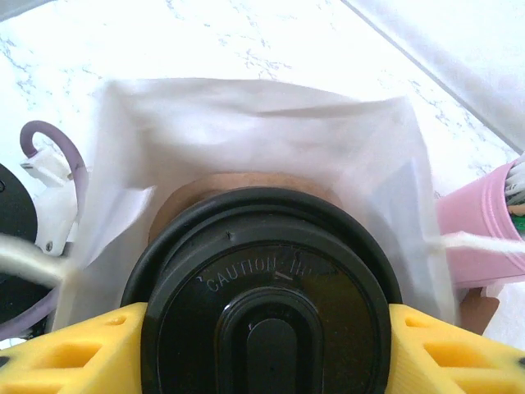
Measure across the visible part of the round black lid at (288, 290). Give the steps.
Real size ≈ 8.1 cm
Edge pixels: (125, 290), (399, 290)
Apparent size = 399 - 125 = 274 px
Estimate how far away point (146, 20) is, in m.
0.46
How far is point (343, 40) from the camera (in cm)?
51.2
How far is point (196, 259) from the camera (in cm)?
8.1
